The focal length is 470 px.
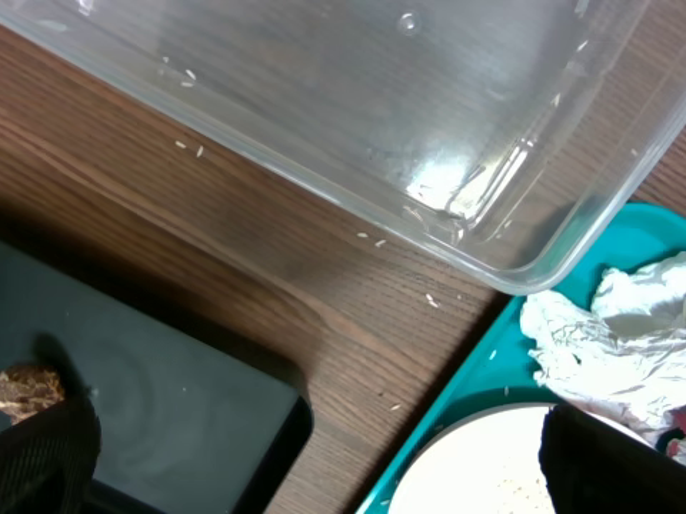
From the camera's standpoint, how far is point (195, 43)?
0.839 ft

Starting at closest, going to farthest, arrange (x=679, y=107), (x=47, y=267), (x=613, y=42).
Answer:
(x=679, y=107) → (x=613, y=42) → (x=47, y=267)

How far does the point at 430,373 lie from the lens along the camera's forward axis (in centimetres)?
30.1

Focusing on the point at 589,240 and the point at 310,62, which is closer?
the point at 589,240

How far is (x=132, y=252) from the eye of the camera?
0.284 metres

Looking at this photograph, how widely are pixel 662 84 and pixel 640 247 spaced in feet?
0.430

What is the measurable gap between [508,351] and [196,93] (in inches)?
9.55

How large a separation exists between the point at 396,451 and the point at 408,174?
0.185 meters

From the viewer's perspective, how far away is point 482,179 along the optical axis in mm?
272

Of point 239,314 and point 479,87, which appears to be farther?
point 239,314

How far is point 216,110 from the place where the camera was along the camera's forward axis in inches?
10.41

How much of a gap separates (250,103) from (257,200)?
5.6 centimetres

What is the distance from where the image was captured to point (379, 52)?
0.841 ft

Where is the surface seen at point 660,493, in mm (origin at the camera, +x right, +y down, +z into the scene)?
(44, 33, 66)

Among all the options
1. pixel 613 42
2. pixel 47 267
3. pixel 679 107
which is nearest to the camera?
pixel 679 107

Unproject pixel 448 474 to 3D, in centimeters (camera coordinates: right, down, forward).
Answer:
(6.9, 14.4, 30.9)

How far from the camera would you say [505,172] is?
0.271 m

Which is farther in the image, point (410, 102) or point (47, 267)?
point (47, 267)

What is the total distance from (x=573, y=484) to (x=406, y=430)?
23.7cm

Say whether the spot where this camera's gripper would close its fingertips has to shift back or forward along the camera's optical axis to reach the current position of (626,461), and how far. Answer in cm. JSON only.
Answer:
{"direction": "back", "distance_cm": 2.2}

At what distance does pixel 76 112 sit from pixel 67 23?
0.158 ft

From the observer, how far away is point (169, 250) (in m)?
0.284

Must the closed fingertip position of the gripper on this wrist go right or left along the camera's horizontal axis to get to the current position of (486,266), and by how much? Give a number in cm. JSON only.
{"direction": "right", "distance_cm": 6.1}

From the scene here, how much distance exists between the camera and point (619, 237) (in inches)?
10.80

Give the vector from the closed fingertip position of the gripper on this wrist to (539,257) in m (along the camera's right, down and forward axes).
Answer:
(0.083, -0.034, 0.092)

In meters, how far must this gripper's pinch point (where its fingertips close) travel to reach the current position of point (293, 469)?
0.253

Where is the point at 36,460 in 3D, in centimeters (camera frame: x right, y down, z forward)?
(-5.0, 3.3, 7.3)
